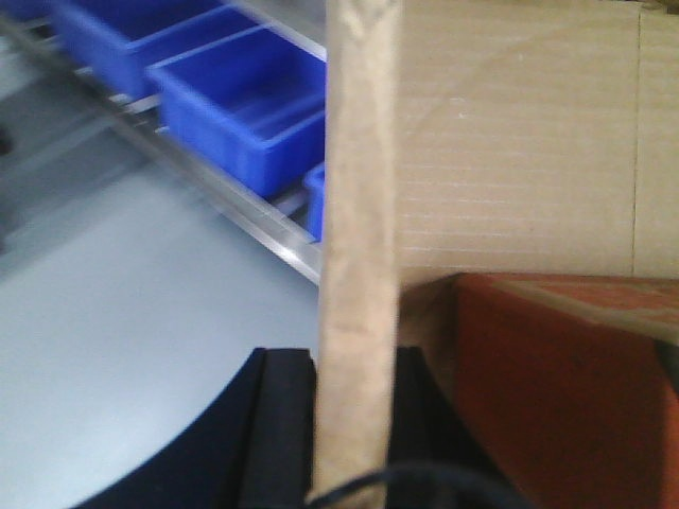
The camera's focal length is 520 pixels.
Farther one, the point at [34, 316] or the point at [365, 291]? Answer in a sentence.

The point at [34, 316] is the farther one.

Is the point at [333, 183] farther from the camera than the point at [131, 347], or is it the other way around? Answer in a sentence.

I'd go with the point at [131, 347].

How far into the scene is the point at [344, 363], counting from the camera? Answer in a sentence.

I'd say 8.0 centimeters.

How far is the point at [543, 85] from me, looking through this camera? Tell me briefly.

About 26.3 centimeters from the camera.

the depth at the point at [456, 159]? Answer in a sentence.

I'd estimate 26.0 centimeters.

The point at [365, 291] and the point at [456, 159]: distance? Tell me briefly.

~19.5 centimeters

